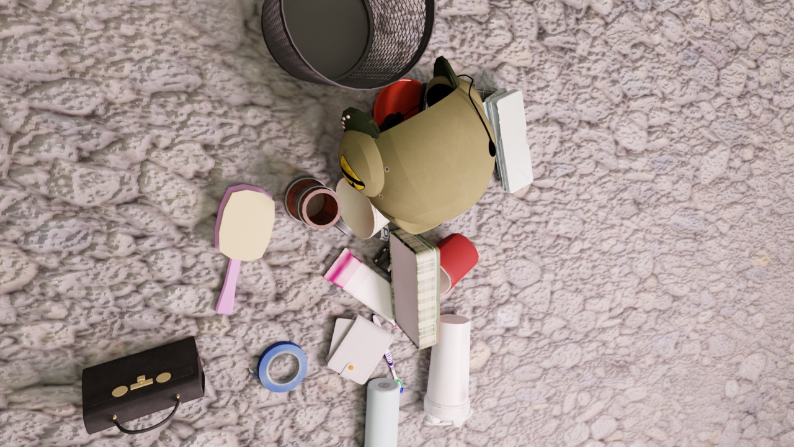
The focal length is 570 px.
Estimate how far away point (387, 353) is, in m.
1.127
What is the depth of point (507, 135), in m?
1.071
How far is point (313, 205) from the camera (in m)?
0.930
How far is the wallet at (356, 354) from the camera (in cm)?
108.5
